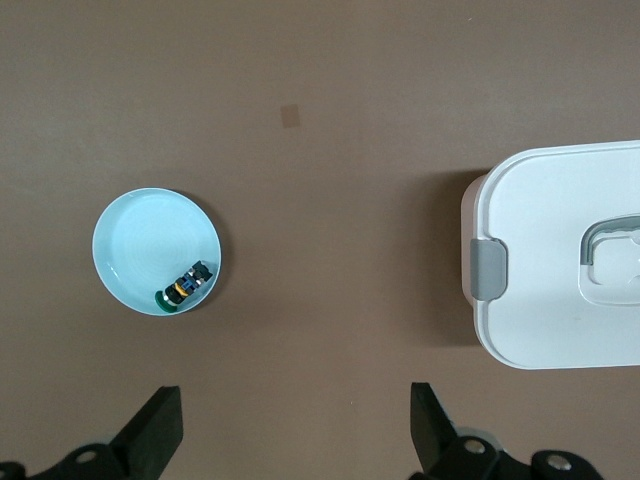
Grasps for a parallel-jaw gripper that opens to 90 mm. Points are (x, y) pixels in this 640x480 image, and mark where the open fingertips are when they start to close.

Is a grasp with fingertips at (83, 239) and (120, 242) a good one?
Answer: Yes

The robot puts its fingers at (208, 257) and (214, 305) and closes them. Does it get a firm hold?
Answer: No

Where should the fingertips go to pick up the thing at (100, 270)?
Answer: [[169, 276], [188, 315]]

